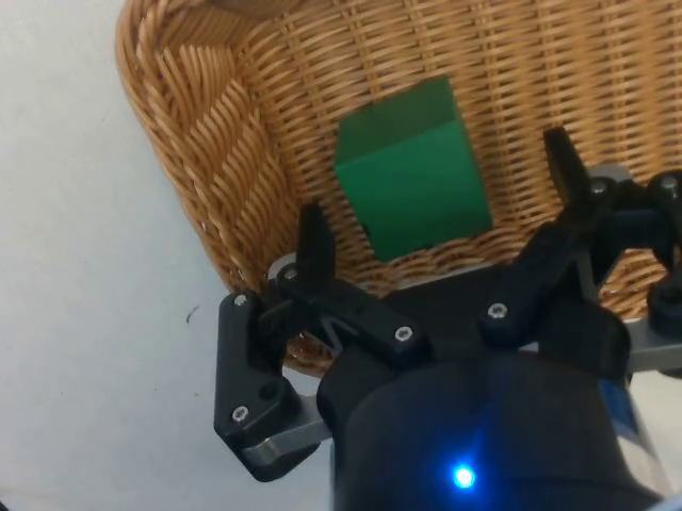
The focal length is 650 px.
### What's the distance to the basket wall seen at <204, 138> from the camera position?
260 mm

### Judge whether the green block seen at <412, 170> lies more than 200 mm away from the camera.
yes

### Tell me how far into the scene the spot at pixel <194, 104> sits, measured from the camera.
255 mm

